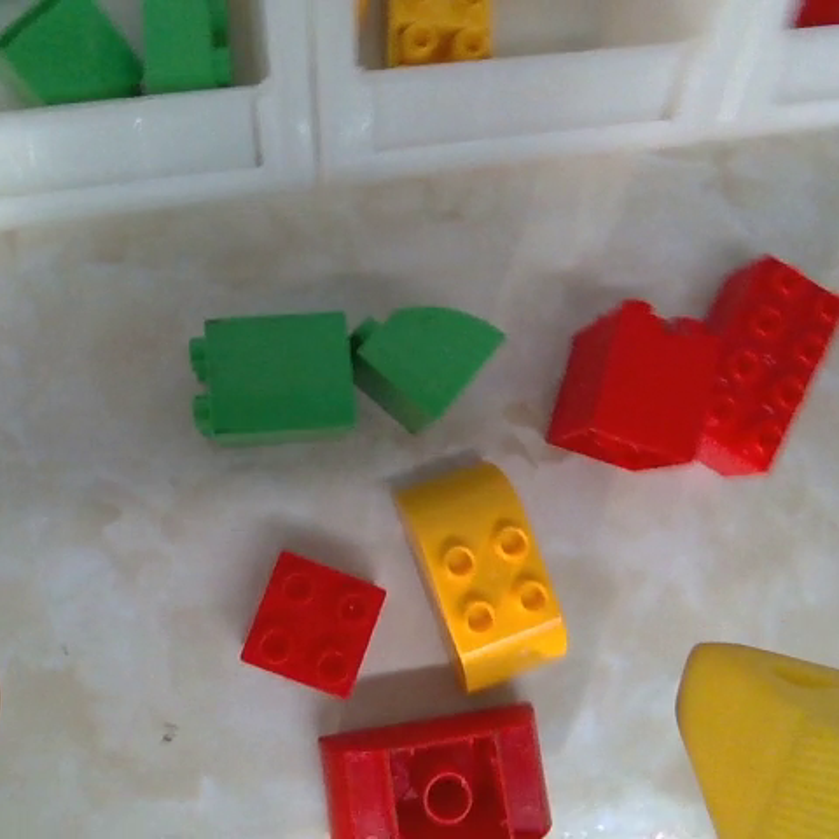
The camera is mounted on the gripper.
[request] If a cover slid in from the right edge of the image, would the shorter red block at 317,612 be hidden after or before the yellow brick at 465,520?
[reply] After.
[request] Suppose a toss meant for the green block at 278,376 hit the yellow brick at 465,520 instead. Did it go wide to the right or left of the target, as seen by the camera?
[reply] Right.
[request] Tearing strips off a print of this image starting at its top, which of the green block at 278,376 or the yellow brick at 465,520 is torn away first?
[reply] The green block.
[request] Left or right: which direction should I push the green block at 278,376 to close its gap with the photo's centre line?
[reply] Right.
